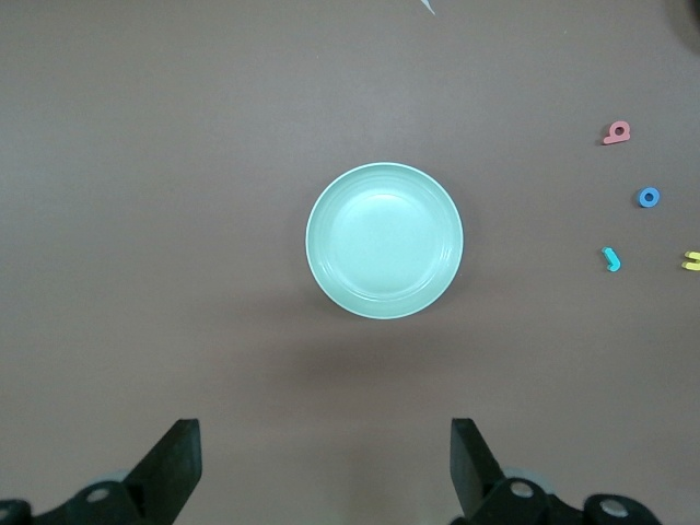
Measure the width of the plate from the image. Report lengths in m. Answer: 0.196 meters
